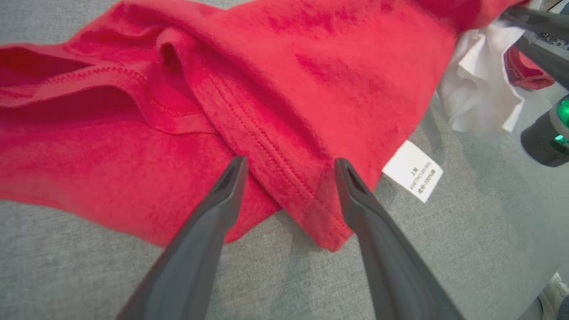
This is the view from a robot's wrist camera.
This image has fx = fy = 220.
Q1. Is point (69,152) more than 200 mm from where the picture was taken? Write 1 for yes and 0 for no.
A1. 0

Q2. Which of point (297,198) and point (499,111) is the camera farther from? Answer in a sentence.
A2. Comparing how far point (297,198) and point (499,111) are from the camera, the farther is point (499,111).

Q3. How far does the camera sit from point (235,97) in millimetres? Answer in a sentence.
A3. Point (235,97) appears at a camera distance of 114 mm.

